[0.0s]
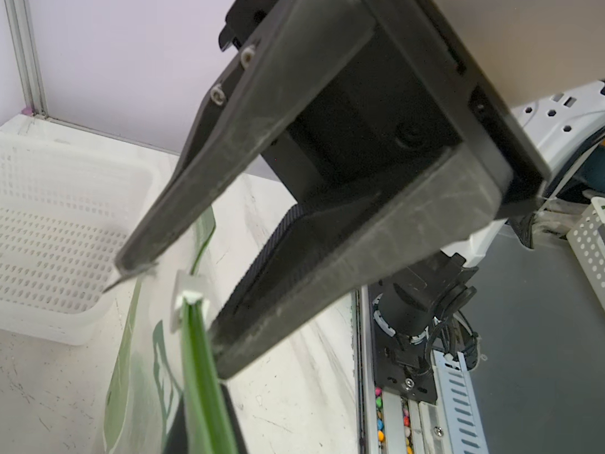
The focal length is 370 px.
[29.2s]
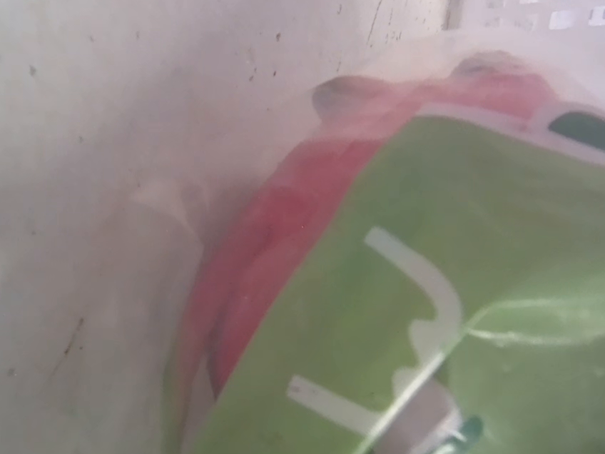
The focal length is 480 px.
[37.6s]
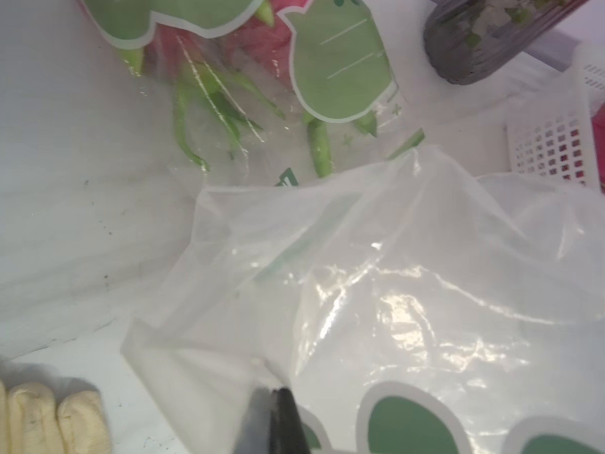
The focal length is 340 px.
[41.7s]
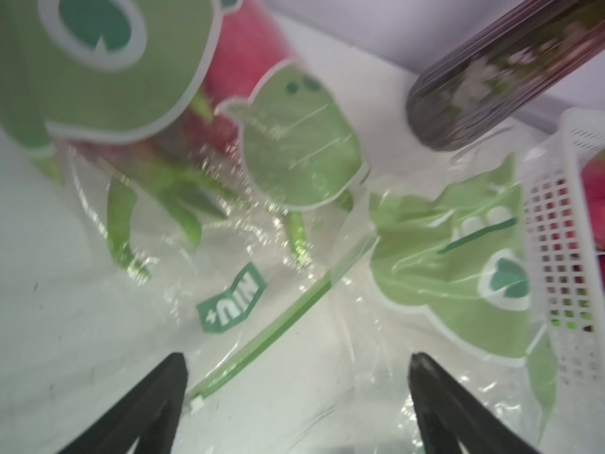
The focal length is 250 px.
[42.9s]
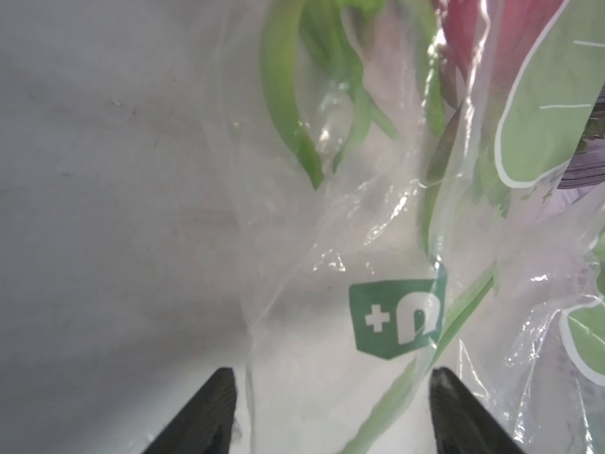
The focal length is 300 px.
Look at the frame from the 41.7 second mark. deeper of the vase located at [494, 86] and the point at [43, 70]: the vase located at [494, 86]
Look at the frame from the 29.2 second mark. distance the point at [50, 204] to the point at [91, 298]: 0.022 m
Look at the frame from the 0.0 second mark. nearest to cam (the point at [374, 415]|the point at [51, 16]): the point at [374, 415]
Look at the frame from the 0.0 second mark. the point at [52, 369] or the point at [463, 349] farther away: the point at [463, 349]
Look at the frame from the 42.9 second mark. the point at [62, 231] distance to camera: 0.091 m
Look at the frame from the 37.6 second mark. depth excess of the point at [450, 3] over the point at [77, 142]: 0.143 m
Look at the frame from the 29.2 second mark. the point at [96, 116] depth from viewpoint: 0.092 m
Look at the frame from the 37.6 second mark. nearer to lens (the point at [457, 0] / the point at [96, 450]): the point at [96, 450]
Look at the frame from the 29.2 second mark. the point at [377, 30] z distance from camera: 0.193 m
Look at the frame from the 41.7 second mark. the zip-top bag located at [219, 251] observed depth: 0.231 m
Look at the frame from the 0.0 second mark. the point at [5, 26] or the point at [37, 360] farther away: the point at [5, 26]
